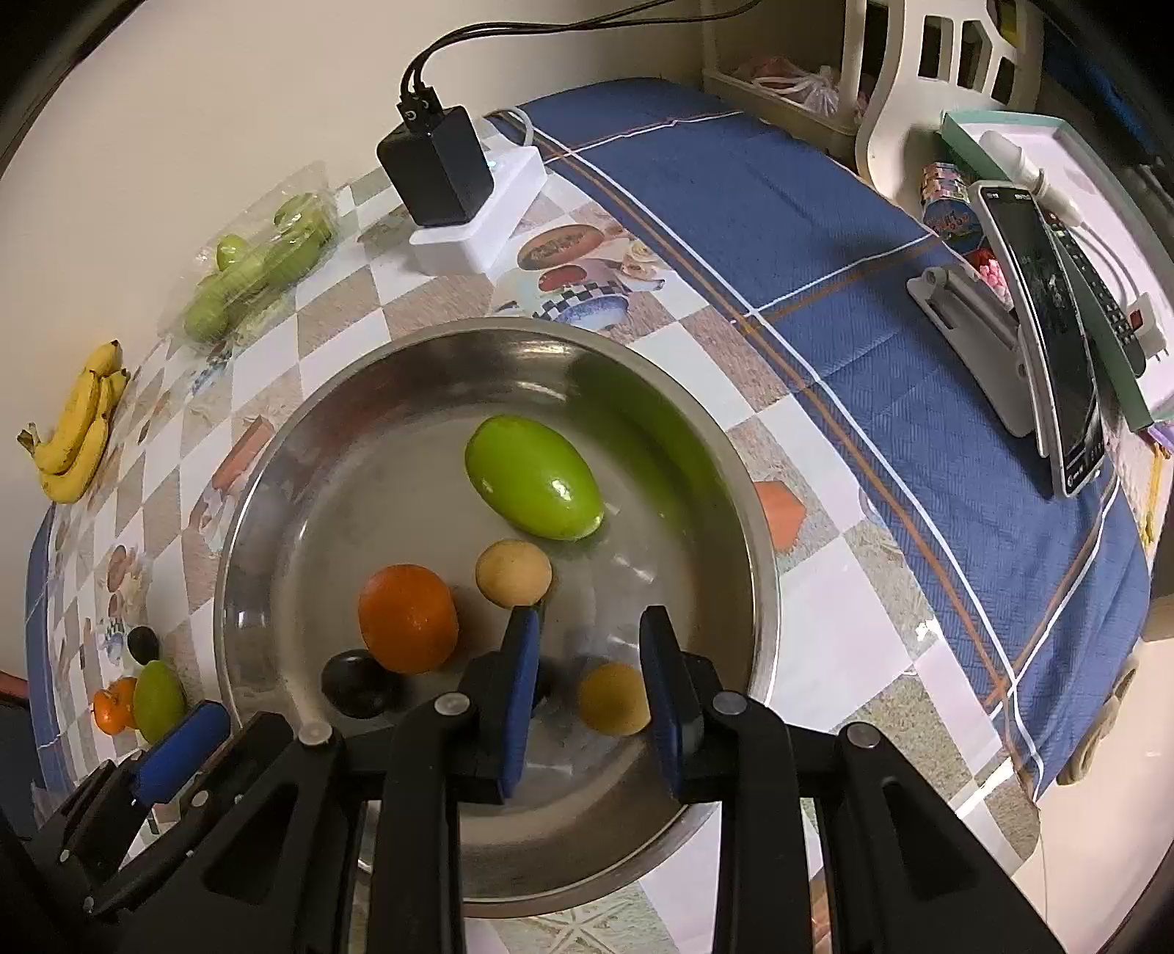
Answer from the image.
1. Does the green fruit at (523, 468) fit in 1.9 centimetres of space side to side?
nope
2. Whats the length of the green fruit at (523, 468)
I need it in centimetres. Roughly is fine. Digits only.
6
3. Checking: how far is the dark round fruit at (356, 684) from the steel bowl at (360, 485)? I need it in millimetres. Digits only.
93
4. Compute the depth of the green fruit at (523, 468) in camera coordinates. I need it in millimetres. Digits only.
150
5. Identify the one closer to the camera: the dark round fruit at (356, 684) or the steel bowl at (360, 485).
dark round fruit
